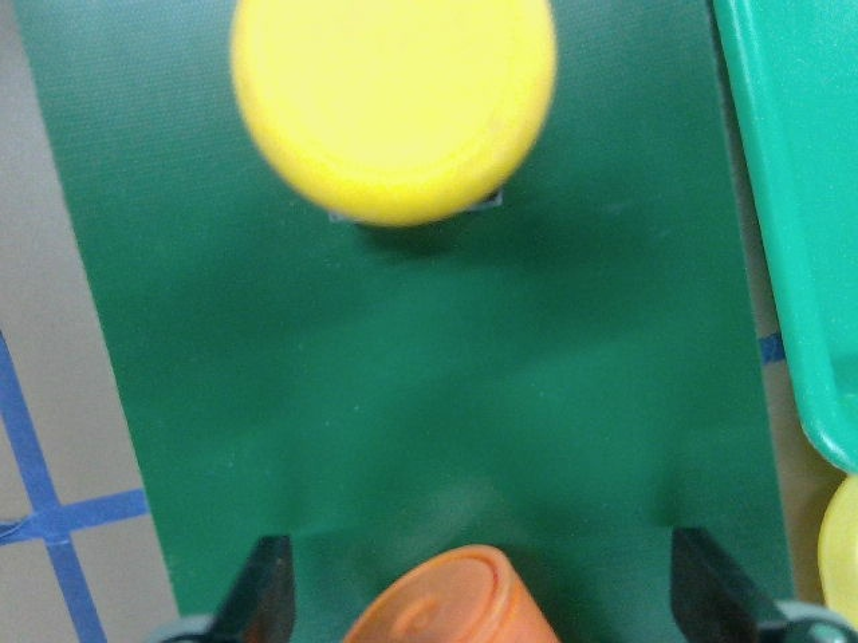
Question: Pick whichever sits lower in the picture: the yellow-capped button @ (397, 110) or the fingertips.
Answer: the fingertips

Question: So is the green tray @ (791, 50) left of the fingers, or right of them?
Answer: right

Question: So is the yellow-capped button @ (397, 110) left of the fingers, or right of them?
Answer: left

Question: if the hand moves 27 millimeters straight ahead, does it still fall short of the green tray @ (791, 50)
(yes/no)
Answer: yes

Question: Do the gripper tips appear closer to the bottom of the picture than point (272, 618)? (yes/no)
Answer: no

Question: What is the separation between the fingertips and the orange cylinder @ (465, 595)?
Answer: ~28 millimeters

